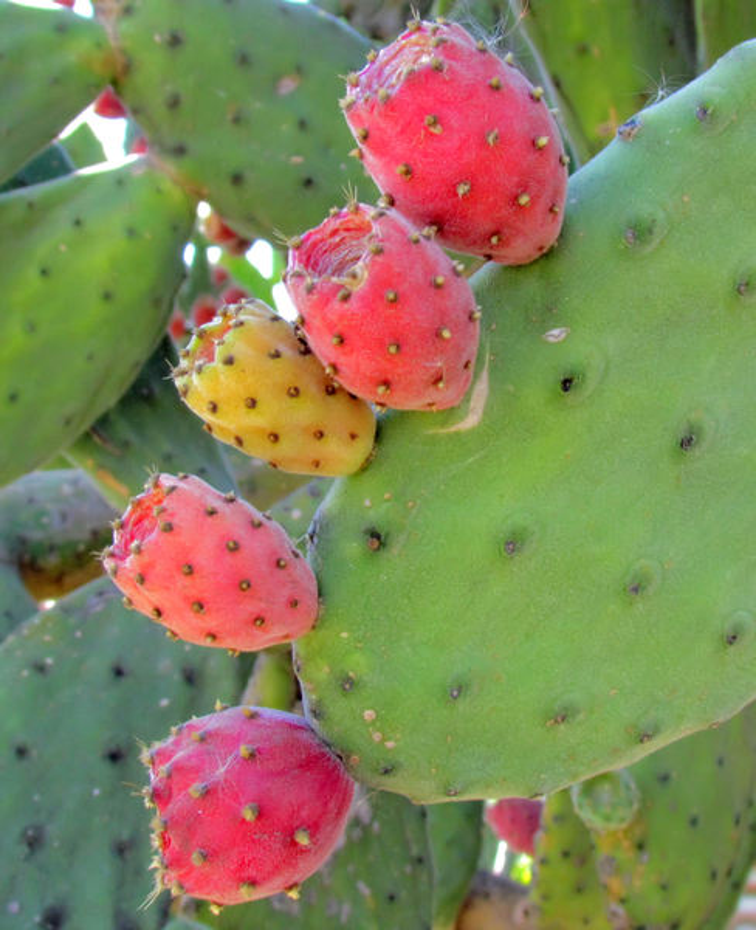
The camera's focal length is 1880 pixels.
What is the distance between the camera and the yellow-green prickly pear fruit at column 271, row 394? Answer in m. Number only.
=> 0.529
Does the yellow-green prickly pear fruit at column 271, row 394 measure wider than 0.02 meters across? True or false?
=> True.
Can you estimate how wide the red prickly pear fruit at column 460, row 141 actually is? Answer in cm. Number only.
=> 5.0
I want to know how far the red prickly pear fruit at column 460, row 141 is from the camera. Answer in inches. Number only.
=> 20.2
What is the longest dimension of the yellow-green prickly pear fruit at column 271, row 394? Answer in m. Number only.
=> 0.060
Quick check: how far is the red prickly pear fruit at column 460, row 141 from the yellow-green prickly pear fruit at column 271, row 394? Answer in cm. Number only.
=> 8.7
